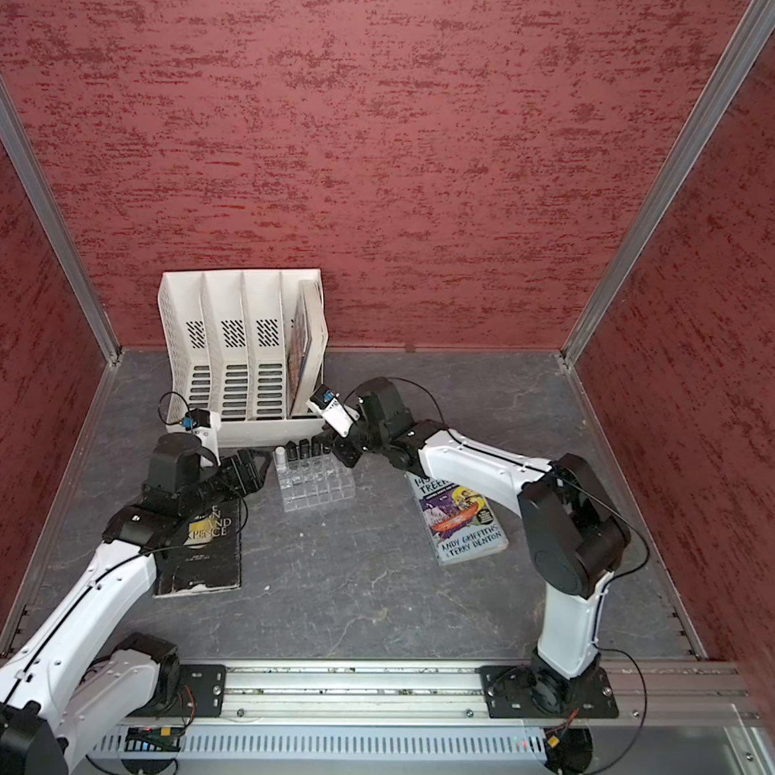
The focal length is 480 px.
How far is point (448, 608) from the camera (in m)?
0.84
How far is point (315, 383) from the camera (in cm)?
101.7
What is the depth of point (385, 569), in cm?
88.3
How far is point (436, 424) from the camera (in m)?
0.71
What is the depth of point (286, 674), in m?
0.78
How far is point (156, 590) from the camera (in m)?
0.84
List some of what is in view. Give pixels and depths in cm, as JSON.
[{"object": "book standing in file organizer", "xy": [307, 324], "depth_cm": 93.8}, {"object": "aluminium mounting rail", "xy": [277, 695], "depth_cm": 76.2}]
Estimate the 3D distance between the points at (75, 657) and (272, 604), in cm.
43.8
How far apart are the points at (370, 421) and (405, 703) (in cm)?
44.4
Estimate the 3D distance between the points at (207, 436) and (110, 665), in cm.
32.0
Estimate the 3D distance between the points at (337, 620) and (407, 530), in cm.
21.4
